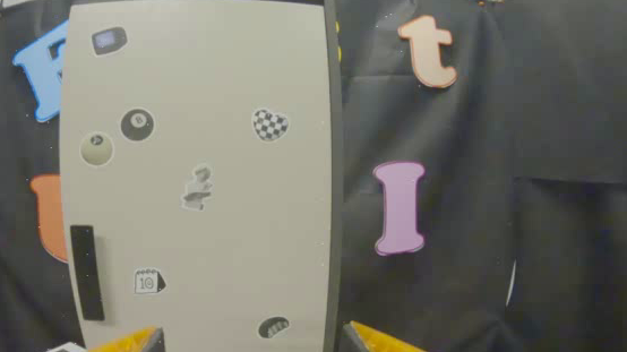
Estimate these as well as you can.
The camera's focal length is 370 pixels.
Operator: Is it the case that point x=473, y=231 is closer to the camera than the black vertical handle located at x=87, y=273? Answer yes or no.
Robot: no
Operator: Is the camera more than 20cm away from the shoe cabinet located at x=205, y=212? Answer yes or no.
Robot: yes
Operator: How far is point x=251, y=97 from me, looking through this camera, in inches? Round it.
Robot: 19in
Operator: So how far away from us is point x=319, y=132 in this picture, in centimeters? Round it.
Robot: 50cm
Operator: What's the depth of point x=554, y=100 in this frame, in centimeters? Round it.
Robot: 78cm
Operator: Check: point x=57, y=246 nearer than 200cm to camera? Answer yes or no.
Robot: yes
